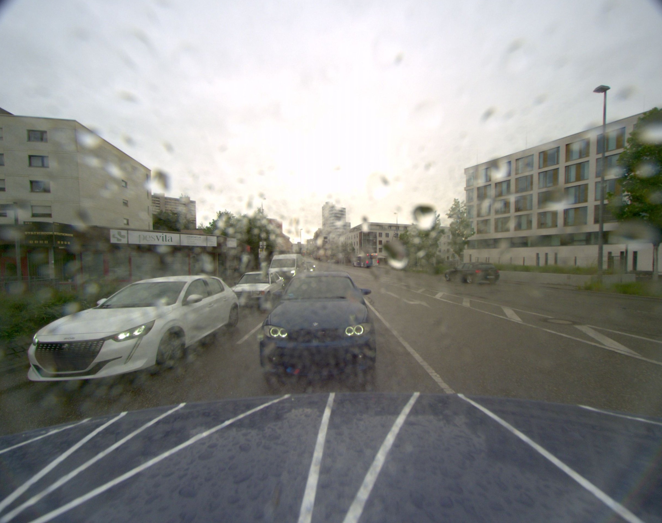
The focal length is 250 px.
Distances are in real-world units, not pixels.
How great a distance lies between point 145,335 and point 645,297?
53.5 feet

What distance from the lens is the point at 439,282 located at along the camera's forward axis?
18501 millimetres

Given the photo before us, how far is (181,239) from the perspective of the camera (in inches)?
714

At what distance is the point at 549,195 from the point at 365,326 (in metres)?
52.0

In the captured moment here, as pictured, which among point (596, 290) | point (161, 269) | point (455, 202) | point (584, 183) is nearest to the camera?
point (596, 290)

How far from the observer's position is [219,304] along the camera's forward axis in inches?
229

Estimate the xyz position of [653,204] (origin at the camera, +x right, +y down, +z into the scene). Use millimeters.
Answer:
(14306, -2509, 11017)

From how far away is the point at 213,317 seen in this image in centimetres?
544

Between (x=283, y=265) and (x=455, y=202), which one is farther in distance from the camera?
(x=455, y=202)

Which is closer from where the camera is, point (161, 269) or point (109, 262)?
point (109, 262)

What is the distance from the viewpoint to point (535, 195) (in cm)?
4130

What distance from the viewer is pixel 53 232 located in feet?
34.9

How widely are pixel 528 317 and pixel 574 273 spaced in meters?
10.3

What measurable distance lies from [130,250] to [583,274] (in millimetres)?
27189

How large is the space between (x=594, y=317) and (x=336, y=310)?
7.96 metres

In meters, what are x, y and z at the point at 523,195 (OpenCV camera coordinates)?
(33.05, -11.31, 42.87)

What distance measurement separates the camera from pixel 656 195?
997 cm

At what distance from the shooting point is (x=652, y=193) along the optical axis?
10286 mm

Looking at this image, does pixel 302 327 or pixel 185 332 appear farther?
pixel 185 332

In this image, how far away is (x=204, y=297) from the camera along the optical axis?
17.7 feet

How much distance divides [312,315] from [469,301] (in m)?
8.65

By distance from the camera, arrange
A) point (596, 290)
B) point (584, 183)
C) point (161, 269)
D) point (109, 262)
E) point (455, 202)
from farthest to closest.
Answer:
1. point (584, 183)
2. point (455, 202)
3. point (161, 269)
4. point (109, 262)
5. point (596, 290)

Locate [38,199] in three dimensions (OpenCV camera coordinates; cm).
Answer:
(-3200, -676, 2778)
